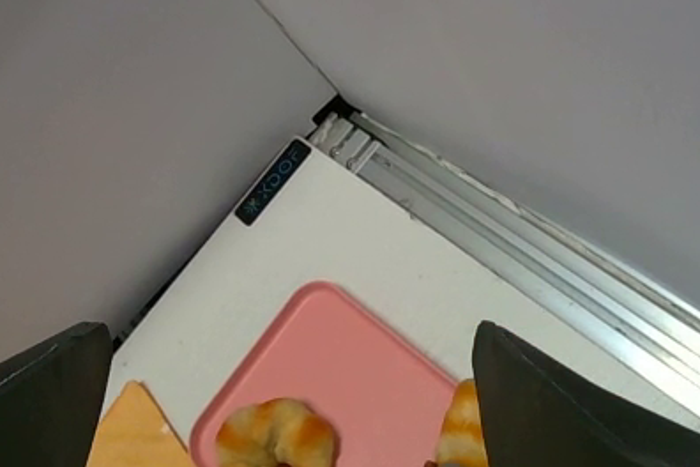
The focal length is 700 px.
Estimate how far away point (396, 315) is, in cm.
63.2
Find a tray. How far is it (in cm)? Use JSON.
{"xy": [327, 352], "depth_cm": 65.1}
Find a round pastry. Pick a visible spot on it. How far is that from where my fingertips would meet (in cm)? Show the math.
Where the fingertips would meet: pixel (289, 342), depth ≈ 14.9 cm
Round pastry: pixel (273, 444), depth ≈ 60.6 cm
Ahead = object depth − fingertip depth = 60.6 − 14.9 = 45.7 cm
Right of the fingertips ≈ -3.4 cm
Down from the fingertips ≈ 14.1 cm
Total distance = √(ahead² + right² + down²) = √(45.7² + (-3.4)² + 14.1²) = 47.9 cm
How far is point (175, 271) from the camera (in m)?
0.809
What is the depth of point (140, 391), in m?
0.753
